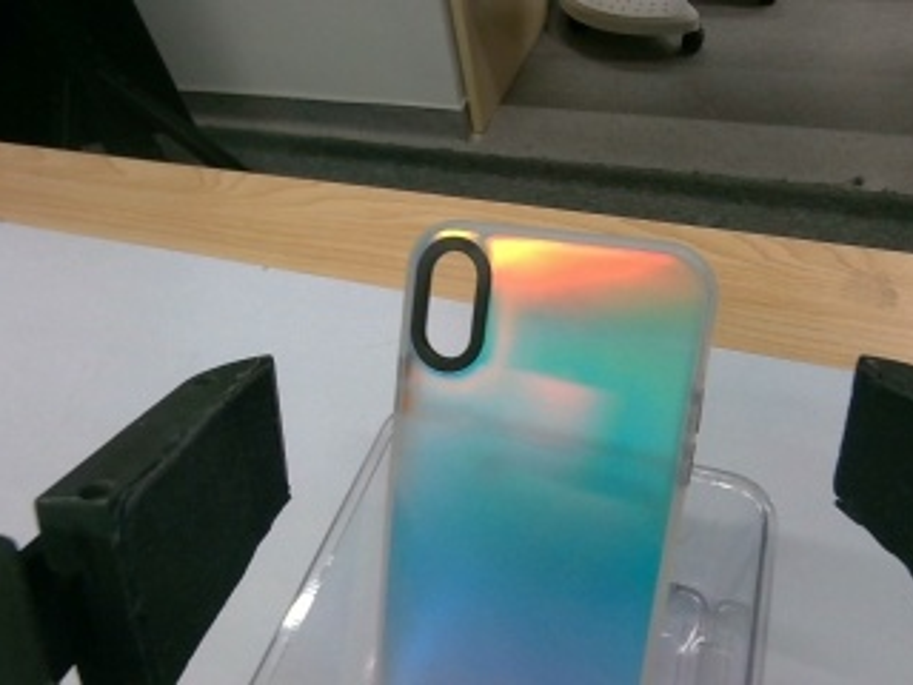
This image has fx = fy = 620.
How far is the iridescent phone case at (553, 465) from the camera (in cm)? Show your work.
Real span ≈ 7.1 cm
Opposite edges: (394, 450), (687, 478)
Span in pixels = sqrt((687 - 394)^2 + (478 - 450)^2) = 294 px
Distance from the camera = focal length * real span / span in pixels = 620 * 7.1 / 294 = 15.0 cm
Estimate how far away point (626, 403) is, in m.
0.14
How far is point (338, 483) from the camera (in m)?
0.24
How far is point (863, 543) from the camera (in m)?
0.20
